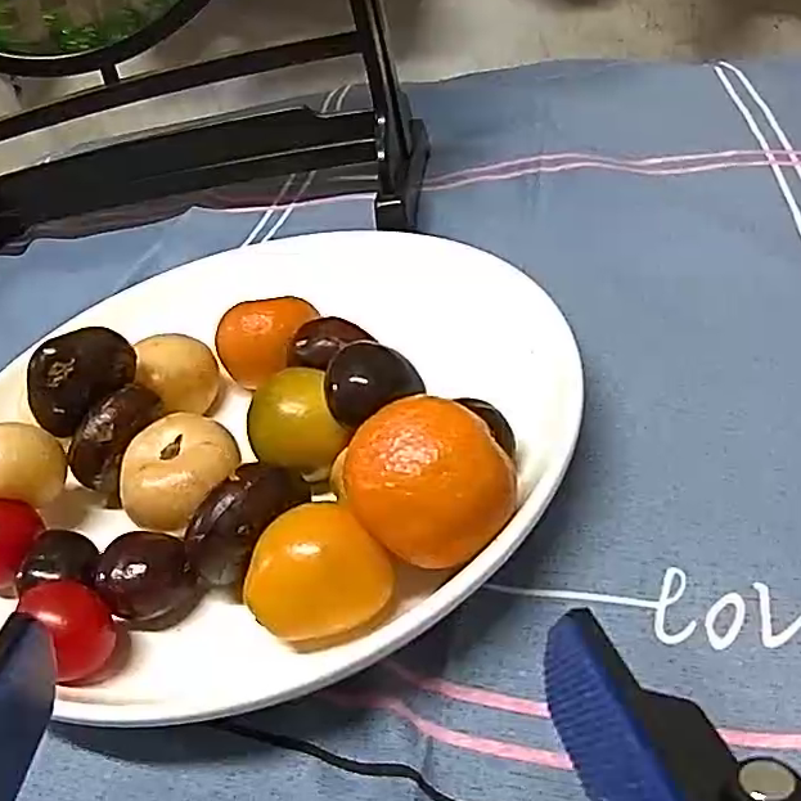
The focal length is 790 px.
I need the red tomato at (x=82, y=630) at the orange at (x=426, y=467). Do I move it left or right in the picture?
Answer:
right
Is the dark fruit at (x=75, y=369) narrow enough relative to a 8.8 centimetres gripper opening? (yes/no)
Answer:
yes
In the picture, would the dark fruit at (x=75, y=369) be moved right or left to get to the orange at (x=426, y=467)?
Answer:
right
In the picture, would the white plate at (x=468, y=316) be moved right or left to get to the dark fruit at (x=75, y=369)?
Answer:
left
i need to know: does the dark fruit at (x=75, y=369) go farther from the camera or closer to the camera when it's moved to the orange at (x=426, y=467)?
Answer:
closer
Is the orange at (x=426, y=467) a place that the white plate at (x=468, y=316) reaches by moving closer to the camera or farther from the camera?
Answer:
closer
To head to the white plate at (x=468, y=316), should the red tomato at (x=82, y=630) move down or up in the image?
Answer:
up
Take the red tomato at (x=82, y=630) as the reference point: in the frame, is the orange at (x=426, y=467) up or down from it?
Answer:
up
